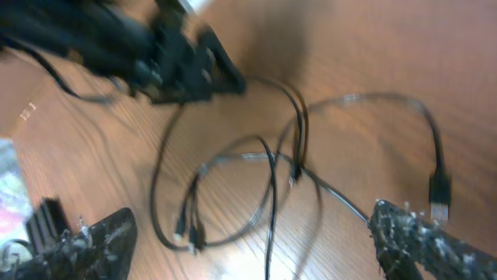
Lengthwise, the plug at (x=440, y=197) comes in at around 5 cm.
